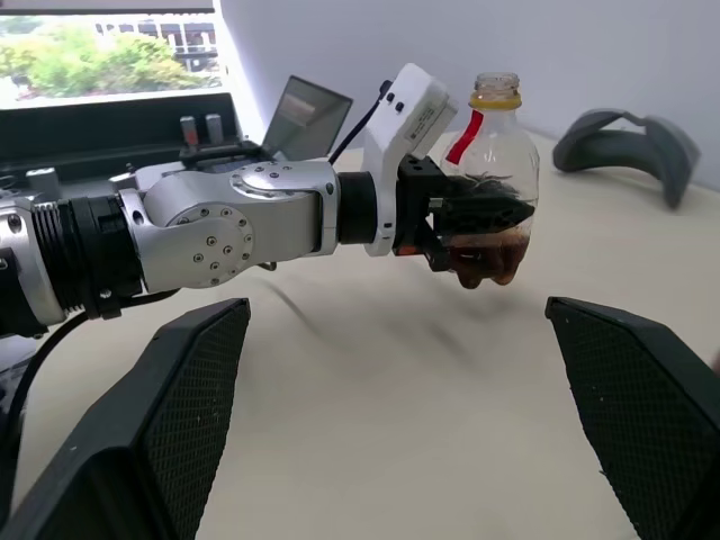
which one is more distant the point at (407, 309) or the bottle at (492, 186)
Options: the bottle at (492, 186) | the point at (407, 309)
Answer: the point at (407, 309)
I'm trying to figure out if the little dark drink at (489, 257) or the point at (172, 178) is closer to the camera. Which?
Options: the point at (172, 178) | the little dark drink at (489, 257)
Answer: the point at (172, 178)
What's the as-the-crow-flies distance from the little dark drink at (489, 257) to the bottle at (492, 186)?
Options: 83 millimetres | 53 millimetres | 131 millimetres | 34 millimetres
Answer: 53 millimetres
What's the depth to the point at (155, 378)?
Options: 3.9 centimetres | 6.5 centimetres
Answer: 6.5 centimetres
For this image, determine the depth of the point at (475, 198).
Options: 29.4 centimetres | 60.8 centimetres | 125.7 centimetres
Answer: 29.4 centimetres
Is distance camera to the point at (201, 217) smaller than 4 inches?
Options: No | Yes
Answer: No
